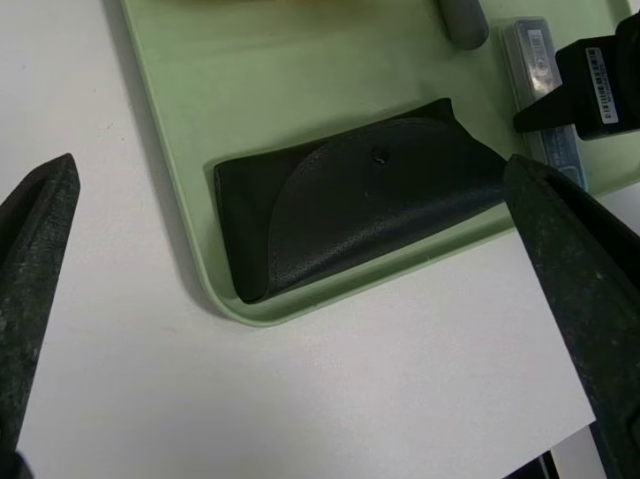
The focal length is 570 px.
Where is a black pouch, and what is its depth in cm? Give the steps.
Pixel: (328, 201)
Edges: (343, 133), (379, 256)
Apparent size = √((379 − 343)² + (256 − 133)²) = 128 px
True size ≈ 6.5 cm
Depth = focal length × true size / apparent size = 570 × 6.5 / 128 = 28.9 cm
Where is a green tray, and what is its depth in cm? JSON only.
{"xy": [269, 71], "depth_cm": 31.7}
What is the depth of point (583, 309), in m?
0.091
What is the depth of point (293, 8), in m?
0.328
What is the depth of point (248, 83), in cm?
31.1
